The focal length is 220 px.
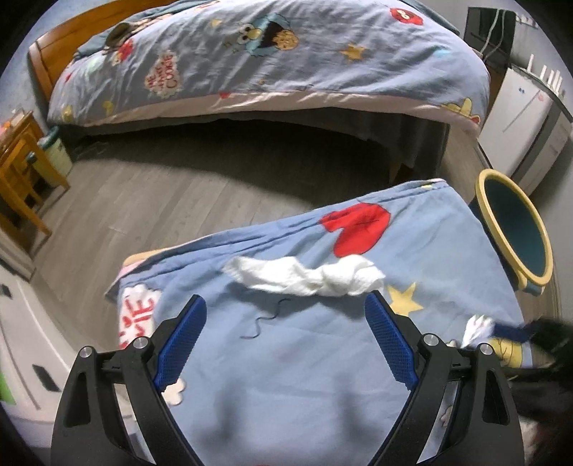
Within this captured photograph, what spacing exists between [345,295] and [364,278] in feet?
0.13

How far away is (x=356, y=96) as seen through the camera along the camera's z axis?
1.125 ft

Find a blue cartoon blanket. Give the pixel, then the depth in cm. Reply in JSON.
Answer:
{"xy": [286, 366], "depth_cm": 17.8}

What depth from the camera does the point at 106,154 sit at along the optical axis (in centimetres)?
75.6

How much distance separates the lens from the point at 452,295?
8.00 inches

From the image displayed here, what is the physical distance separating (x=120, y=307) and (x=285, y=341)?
0.19 metres

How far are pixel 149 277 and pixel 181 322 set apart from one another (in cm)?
16.6

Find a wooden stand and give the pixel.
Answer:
[18, 171]

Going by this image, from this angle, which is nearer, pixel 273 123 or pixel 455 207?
pixel 455 207

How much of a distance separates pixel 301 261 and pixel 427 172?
19.79 inches

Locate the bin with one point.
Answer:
[489, 175]

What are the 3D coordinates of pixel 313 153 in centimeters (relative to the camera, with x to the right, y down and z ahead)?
(8.8, -26.9, 67.7)

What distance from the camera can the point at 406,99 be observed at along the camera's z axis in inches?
11.54

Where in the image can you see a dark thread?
(265, 318)

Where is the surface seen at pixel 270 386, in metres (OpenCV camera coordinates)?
(-0.014, 0.135, 0.166)

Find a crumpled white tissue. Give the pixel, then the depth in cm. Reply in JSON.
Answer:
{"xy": [307, 277], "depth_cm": 19.8}

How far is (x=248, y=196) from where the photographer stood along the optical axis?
0.58m

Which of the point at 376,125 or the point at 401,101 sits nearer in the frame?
the point at 401,101

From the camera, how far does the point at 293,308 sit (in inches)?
8.13

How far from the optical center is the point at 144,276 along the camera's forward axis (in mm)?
210

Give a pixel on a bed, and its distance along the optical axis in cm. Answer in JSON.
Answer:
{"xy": [269, 53], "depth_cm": 36.9}

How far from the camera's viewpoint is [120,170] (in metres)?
0.68
